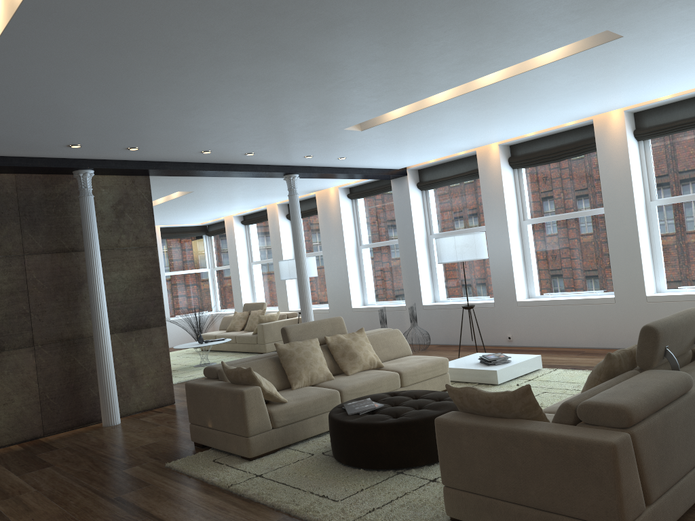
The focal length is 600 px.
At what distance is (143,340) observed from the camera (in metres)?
7.39

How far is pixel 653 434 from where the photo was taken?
2828 millimetres

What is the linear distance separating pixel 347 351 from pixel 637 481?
145 inches

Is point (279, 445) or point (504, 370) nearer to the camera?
point (279, 445)

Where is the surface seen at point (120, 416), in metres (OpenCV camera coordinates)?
(-2.69, 1.84, 7.13)

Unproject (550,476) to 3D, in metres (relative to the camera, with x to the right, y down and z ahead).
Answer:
(0.94, 1.00, 2.78)

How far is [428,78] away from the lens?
518 centimetres

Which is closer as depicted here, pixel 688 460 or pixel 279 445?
pixel 688 460

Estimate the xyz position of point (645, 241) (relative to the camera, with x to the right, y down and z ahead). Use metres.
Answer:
(3.75, -0.24, 7.59)

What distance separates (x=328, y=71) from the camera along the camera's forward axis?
4.70 metres

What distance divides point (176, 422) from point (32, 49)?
4.21m

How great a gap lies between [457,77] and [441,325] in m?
5.42

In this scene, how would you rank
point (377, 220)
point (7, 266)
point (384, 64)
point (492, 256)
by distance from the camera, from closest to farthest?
point (384, 64)
point (7, 266)
point (492, 256)
point (377, 220)

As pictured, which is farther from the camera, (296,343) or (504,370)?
(504,370)

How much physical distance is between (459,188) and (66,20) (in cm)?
741

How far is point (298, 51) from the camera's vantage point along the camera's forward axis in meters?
4.21

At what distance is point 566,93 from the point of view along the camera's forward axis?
629 centimetres

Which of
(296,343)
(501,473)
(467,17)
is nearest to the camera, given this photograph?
(501,473)

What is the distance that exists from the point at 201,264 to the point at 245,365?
1079 cm

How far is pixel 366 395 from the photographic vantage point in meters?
5.61

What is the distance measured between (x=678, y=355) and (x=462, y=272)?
248 inches

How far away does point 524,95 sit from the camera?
617 cm

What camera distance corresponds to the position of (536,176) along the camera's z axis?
886 cm
